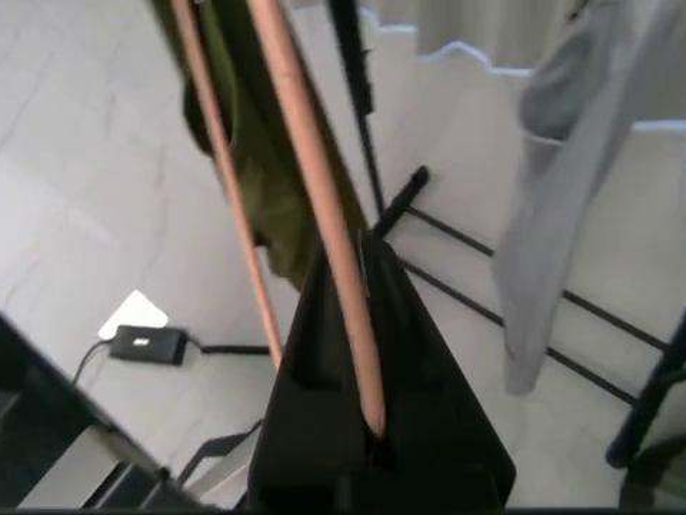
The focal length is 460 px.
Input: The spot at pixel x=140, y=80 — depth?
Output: I'd say 1.708 m.
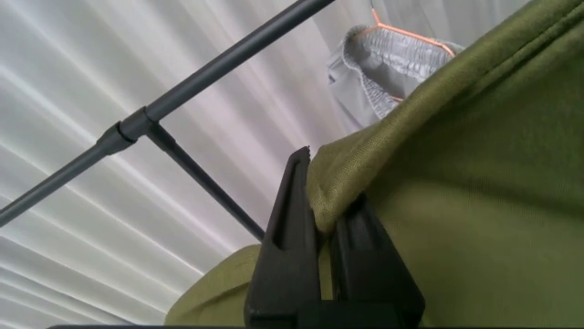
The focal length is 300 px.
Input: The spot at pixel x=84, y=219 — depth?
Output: I'd say 1.153 m.
